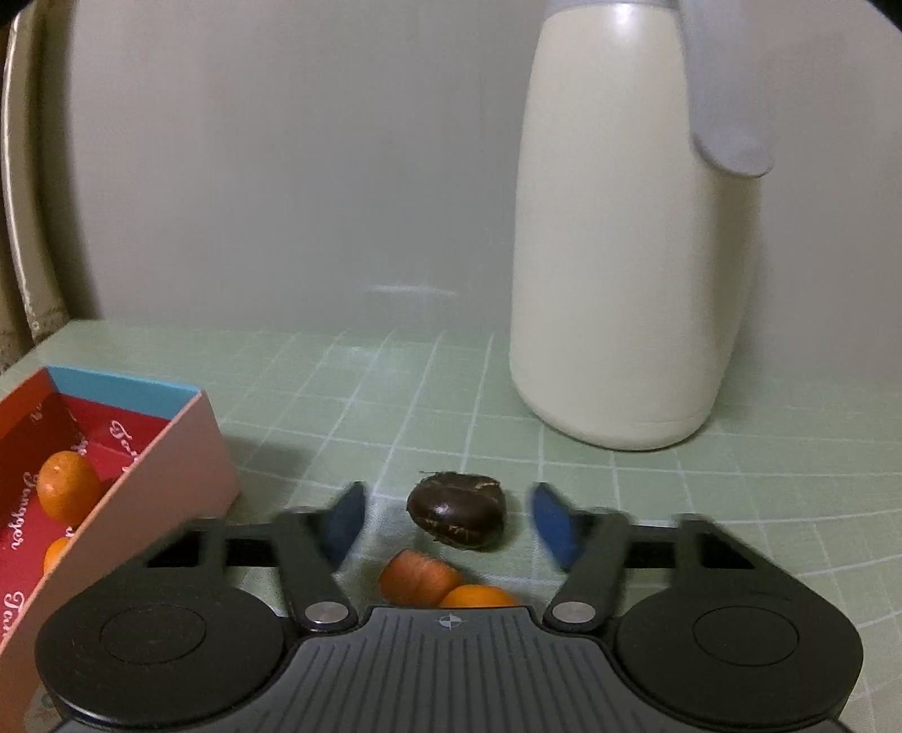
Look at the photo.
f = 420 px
Is it true that the white jug is anywhere but the left half of the image?

yes

If you guide a person facing the camera toward the white jug by clock directions, with 12 straight ahead, is it closer to 9 o'clock or 3 o'clock?

9 o'clock

Suppose a haze effect is added that grows stronger toward the top of the picture; which of the dark fruit seen at [461, 510] or the white jug looks hazier?

the white jug

